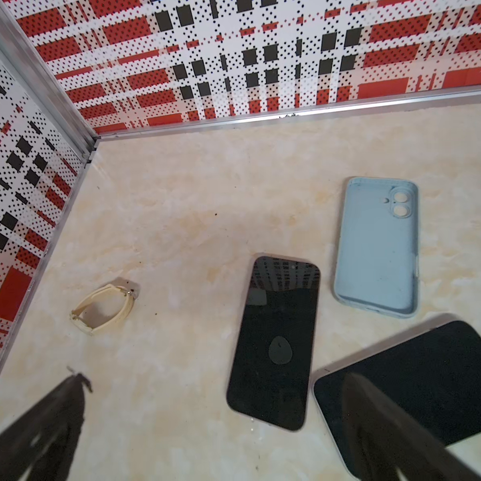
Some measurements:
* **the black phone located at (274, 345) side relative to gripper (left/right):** right
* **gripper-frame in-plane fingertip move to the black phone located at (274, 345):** right by 6.3 cm, then down by 12.1 cm
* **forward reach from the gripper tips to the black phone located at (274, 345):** 13.2 cm
